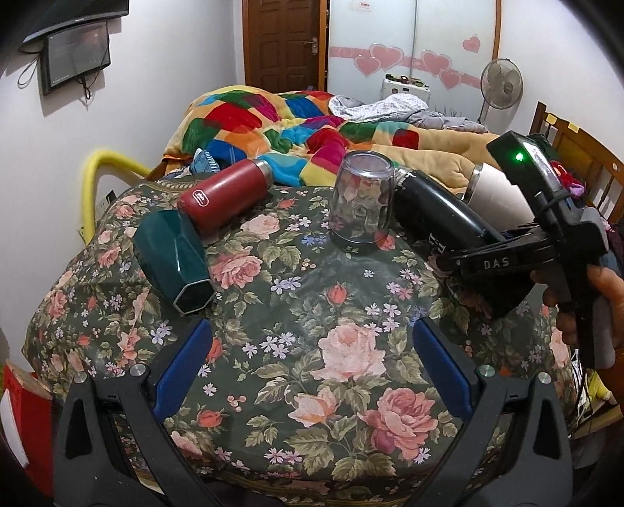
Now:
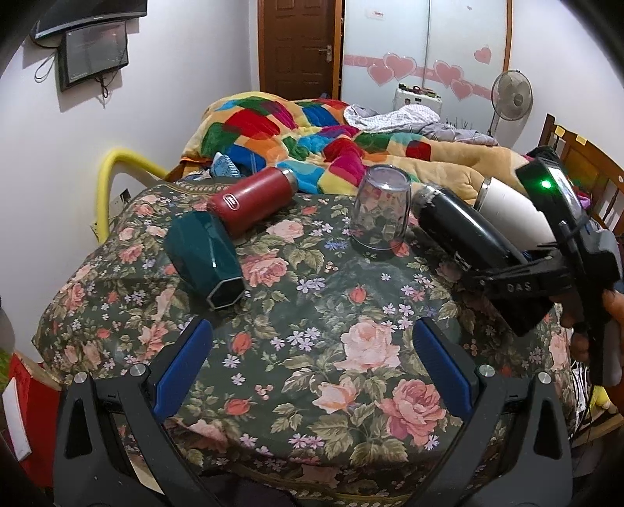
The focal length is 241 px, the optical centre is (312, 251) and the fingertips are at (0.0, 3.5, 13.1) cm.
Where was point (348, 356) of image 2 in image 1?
[327, 364]
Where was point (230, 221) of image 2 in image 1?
[200, 219]
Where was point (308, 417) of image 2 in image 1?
[284, 431]
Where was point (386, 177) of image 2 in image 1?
[366, 163]
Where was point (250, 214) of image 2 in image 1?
[221, 210]
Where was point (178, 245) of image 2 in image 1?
[145, 247]
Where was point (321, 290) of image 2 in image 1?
[297, 290]
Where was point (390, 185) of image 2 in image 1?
[371, 172]
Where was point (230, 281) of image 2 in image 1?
[196, 284]
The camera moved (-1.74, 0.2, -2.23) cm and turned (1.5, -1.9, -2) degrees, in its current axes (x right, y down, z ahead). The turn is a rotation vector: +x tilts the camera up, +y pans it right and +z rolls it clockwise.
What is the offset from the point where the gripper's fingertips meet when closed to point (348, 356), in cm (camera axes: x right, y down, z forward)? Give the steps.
Match in image 1: (327, 364)
Lens distortion: too large to triangulate
Depth by eye ≈ 19.6 cm
Right of the camera ≈ 3.2 cm
Down from the camera ≈ 9.3 cm
Offset = (right, down, depth) − fingertips = (3.2, 9.3, 19.6) − (0.0, 3.5, 13.1) = (3.2, 5.8, 6.5) cm
Between the fingers? no
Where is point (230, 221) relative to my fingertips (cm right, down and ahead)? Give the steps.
Match in image 1: (200, 219)
Lens distortion: too large to triangulate
Depth by eye ≈ 26.6 cm
Right of the camera ≈ -9.5 cm
Down from the camera ≈ -3.5 cm
Offset = (right, down, depth) − fingertips = (-9.5, -3.5, 26.6) − (0.0, 3.5, 13.1) = (-9.5, -7.0, 13.5) cm
Between the fingers? no
